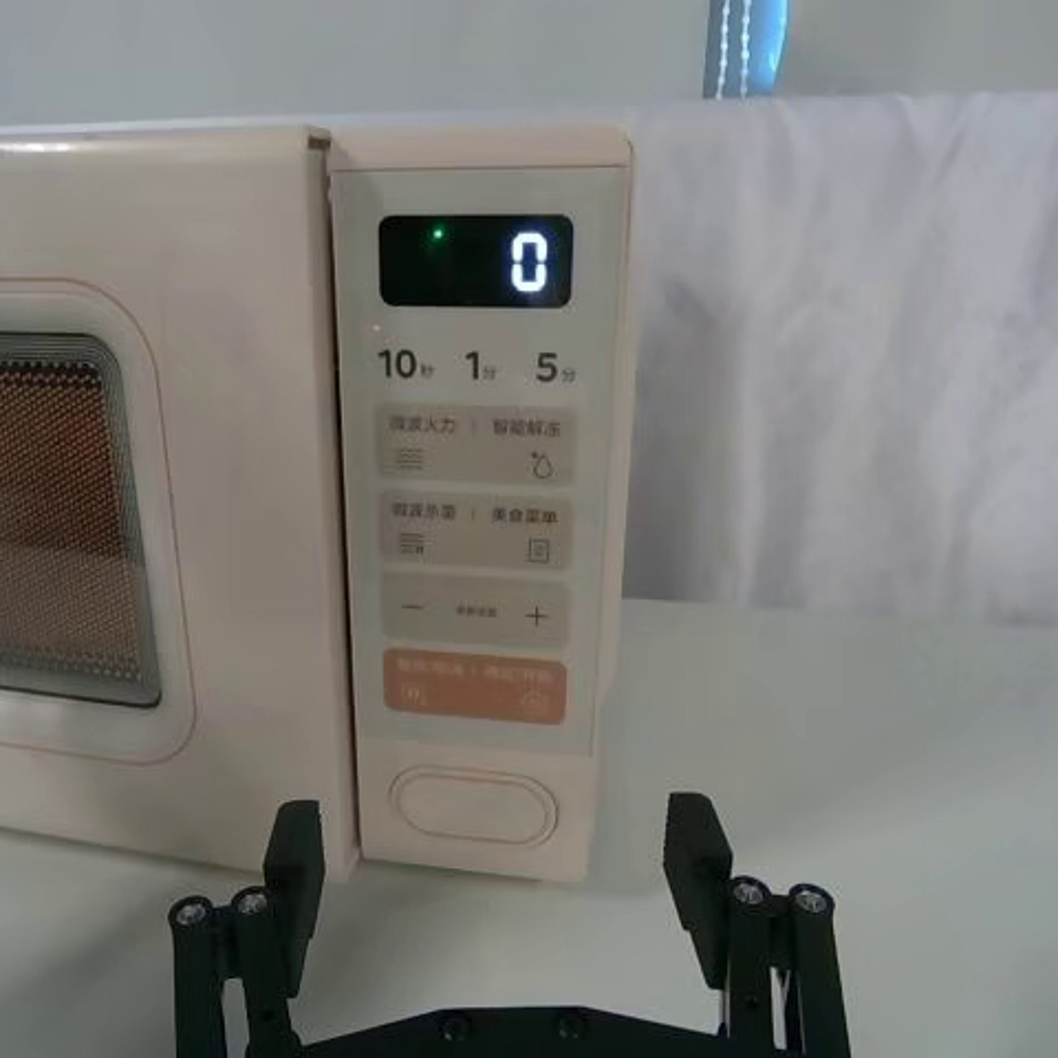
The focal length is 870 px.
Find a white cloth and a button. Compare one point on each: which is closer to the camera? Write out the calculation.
White cloth: pixel (898, 417), depth ≈ 57.1 cm
Button: pixel (446, 803), depth ≈ 29.5 cm
Comparison: 29.5 < 57.1
Closer to the camera: button
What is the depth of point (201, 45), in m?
0.814
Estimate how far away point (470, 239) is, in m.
0.232
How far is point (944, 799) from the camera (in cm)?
36.5
